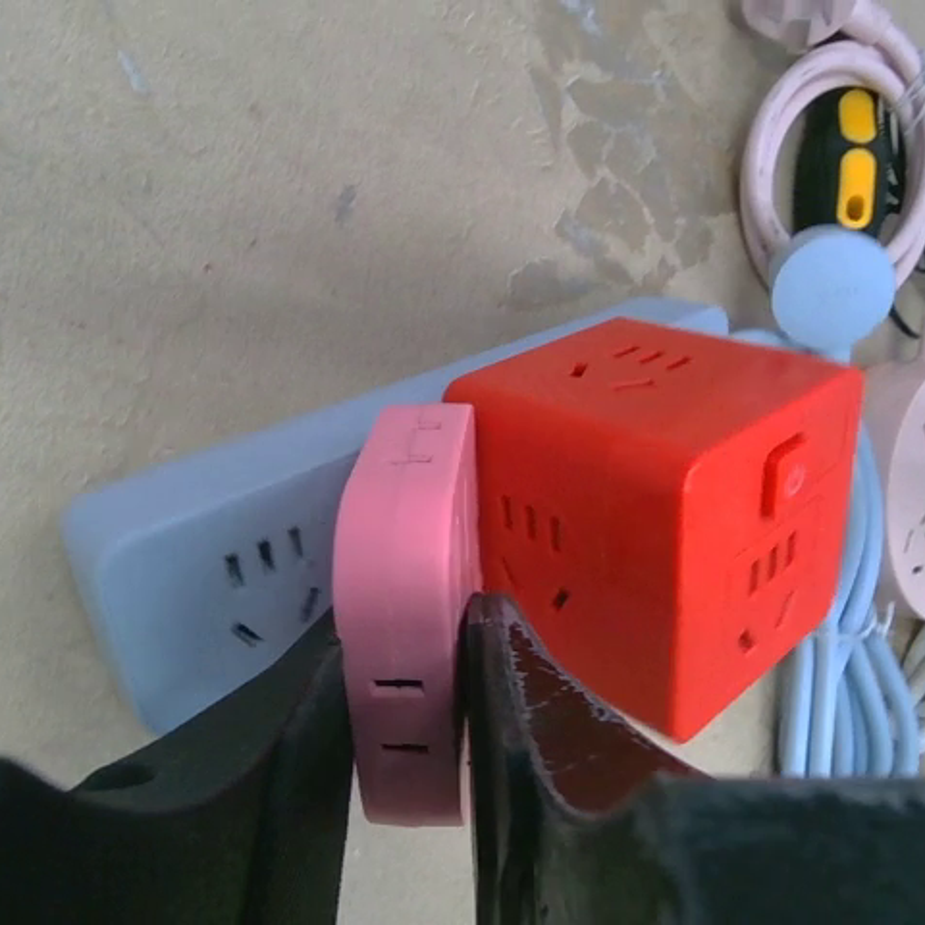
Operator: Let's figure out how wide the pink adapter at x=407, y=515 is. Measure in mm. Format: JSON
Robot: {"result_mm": 17}
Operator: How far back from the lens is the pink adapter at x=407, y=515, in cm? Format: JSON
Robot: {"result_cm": 11.3}
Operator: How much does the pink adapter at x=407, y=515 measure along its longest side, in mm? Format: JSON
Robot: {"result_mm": 65}
